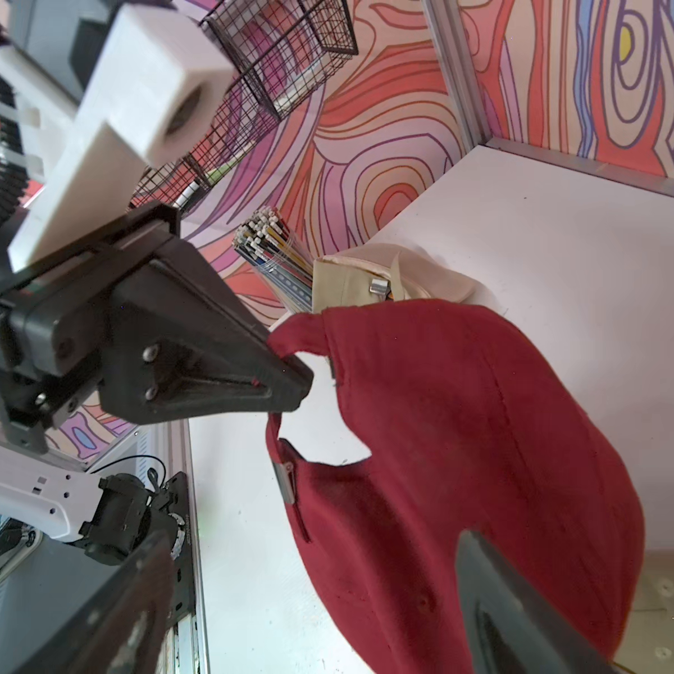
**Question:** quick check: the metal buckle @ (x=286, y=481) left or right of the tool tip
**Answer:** Left.

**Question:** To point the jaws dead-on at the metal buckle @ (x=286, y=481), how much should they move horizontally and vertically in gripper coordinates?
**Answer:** Left 15 mm; down 34 mm.

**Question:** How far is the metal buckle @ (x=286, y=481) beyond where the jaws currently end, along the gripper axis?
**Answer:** About 54 mm.

